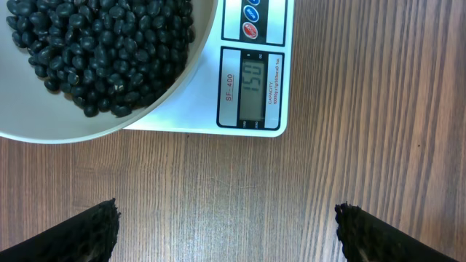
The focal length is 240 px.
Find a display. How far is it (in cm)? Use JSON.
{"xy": [251, 108], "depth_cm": 20.2}
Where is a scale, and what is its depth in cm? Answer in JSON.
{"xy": [231, 101], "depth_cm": 19.9}
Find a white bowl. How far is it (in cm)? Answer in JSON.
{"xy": [42, 119], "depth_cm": 14.5}
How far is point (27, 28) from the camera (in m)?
0.16
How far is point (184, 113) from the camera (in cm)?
19.6
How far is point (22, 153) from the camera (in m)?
0.21
